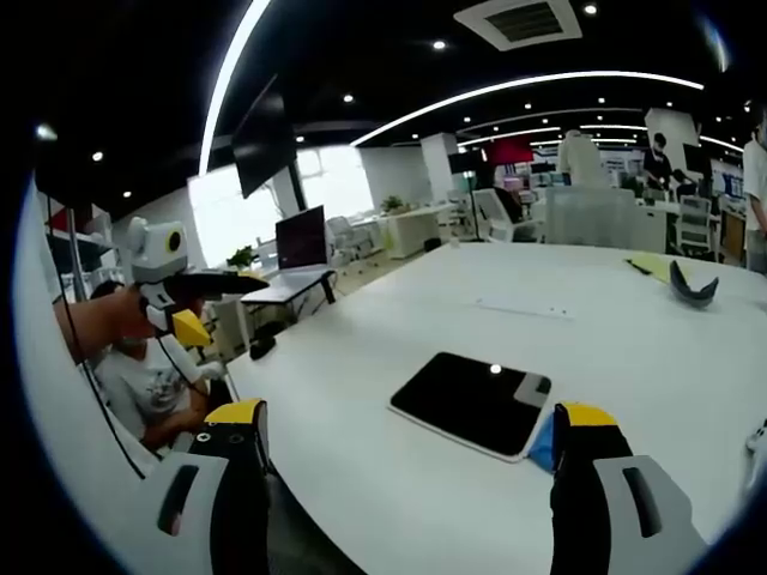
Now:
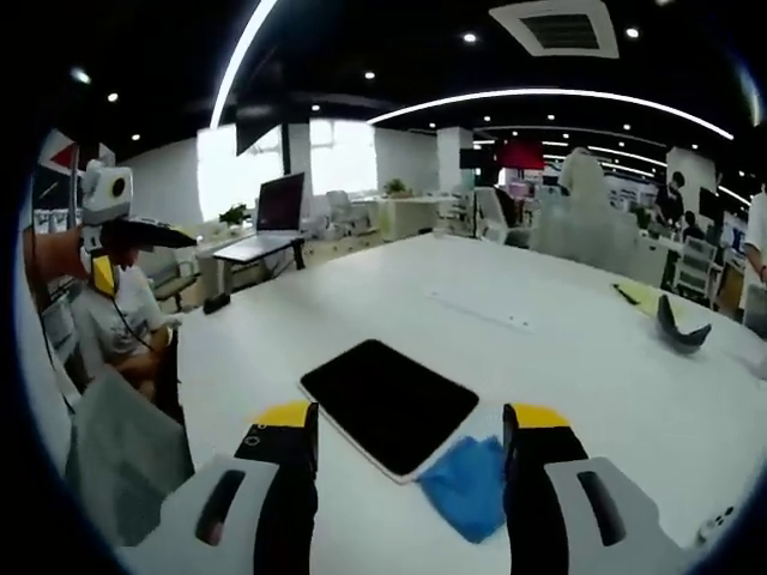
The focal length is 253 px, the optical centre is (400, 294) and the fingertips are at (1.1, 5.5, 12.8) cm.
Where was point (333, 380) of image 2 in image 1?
[420, 394]
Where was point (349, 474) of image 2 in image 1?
[467, 468]
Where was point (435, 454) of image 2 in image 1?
[534, 432]
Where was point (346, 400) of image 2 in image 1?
[439, 408]
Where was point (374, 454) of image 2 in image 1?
[484, 445]
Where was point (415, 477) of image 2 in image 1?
[525, 454]
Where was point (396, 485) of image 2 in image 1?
[510, 465]
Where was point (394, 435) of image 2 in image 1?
[494, 426]
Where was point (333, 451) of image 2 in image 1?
[442, 451]
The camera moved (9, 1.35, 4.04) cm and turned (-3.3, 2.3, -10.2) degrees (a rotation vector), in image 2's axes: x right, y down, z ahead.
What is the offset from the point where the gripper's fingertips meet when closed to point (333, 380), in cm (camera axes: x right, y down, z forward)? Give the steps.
Match in image 1: (420, 394)
Lens distortion: too large to triangulate
Depth ≈ 35.6 cm
Right of the camera ≈ -10.0 cm
Down from the camera ≈ 12.9 cm
From the fingertips = (right, down, depth) − fingertips = (-10.0, 12.9, 35.6) − (1.1, 5.5, 12.8) = (-11.1, 7.4, 22.8) cm
Would the fingertips close on that exact spot? no
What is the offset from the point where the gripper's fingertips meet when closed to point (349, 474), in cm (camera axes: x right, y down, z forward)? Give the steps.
Match in image 1: (467, 468)
Lens distortion: too large to triangulate
Depth ≈ 22.1 cm
Right of the camera ≈ -5.6 cm
Down from the camera ≈ 19.8 cm
From the fingertips = (right, down, depth) − fingertips = (-5.6, 19.8, 22.1) − (1.1, 5.5, 12.8) = (-6.7, 14.3, 9.3) cm
Would the fingertips close on that exact spot? no
